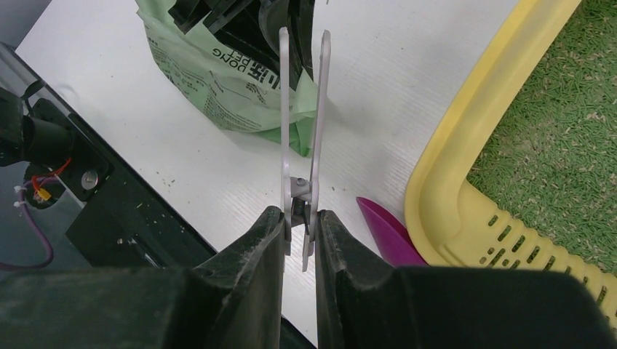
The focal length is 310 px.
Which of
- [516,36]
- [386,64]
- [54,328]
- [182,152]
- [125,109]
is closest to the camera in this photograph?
[54,328]

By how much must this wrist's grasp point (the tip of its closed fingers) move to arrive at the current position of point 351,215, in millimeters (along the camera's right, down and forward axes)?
(54, 31, 211)

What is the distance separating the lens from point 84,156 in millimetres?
466

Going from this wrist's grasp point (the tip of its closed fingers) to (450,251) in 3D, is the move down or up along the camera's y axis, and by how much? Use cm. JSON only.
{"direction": "down", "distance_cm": 4.4}

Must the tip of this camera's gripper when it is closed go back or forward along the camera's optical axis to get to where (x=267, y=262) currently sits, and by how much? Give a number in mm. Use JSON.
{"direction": "back", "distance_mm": 65}

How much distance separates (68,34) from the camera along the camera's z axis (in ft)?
1.739

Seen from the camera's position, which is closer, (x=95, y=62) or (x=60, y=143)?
(x=60, y=143)

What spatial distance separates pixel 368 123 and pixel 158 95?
0.307 meters

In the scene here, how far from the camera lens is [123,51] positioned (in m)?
0.491

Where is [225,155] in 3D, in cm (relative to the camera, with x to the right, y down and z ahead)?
(-10.7, -2.3, 41.5)

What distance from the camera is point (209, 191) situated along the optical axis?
412mm

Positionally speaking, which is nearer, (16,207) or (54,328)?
(54,328)

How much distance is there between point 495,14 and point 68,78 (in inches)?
24.81

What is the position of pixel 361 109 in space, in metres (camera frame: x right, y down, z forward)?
(0.066, -0.076, 0.378)

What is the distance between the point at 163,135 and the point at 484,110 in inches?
15.68

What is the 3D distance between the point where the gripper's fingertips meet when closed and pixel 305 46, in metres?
0.125

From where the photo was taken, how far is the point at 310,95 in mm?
250

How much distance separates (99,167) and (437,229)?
0.462 metres

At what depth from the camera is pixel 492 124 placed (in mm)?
231

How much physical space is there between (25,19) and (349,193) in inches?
27.20

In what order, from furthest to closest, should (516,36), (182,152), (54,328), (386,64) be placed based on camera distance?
(182,152)
(386,64)
(516,36)
(54,328)

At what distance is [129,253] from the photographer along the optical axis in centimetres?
42.3

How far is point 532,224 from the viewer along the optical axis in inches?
11.39

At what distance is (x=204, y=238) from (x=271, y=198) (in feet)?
0.342

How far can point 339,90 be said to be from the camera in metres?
0.389

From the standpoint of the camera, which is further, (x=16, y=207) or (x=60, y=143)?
(x=16, y=207)

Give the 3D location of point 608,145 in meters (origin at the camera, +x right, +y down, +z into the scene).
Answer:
(0.276, -0.025, 0.283)
